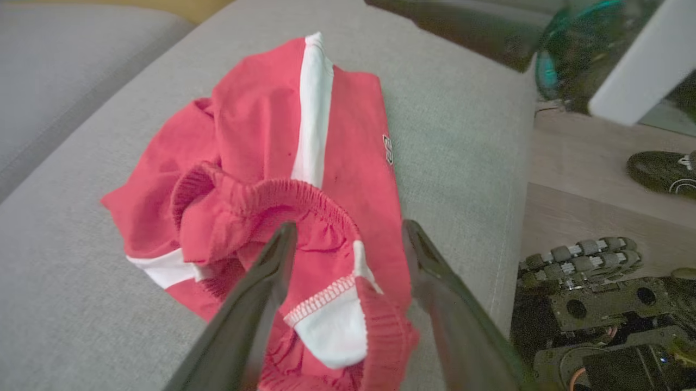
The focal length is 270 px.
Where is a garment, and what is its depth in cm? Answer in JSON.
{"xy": [283, 135], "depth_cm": 19.3}
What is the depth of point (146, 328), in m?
0.172
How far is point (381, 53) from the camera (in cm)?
30.7
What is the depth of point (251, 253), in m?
0.150
